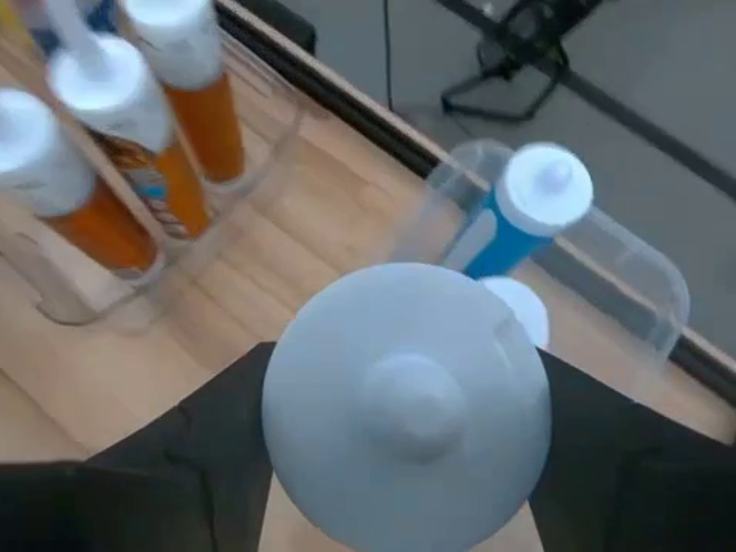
Can you tell if the surface at (554, 338) is more than 35 cm away from the camera? Yes
How much distance separates the camera from the surface at (244, 207)? (Unit: centimetres) A rough figure will do. 48 cm
What depth does the camera see the surface at (224, 249) at? (Unit: centimetres) A rough figure will do. 46 cm
Tell me if the surface at (190, 362) is beyond 80 cm from the camera. No
How far into the scene is the surface at (719, 34), counting from the camera? (Unit: centimetres) A rough figure will do. 174 cm
